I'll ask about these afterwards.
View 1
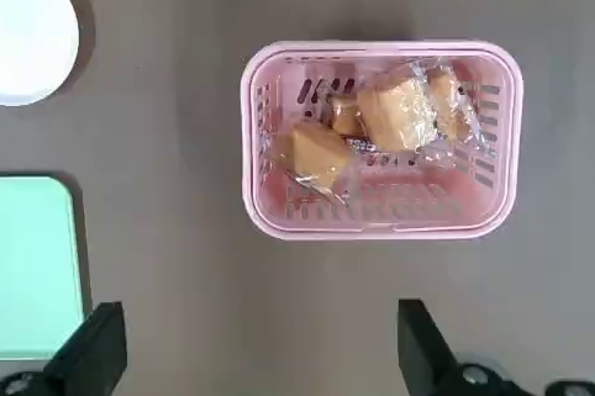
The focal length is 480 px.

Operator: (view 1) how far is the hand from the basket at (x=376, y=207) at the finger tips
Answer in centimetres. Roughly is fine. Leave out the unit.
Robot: 41
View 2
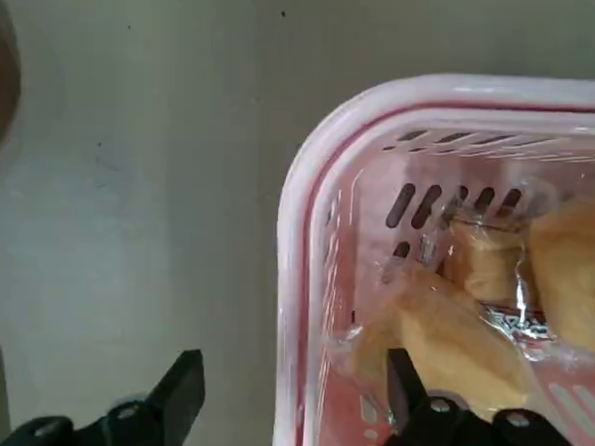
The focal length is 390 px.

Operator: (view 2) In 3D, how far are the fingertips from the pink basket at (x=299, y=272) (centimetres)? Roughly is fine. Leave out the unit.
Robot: 5
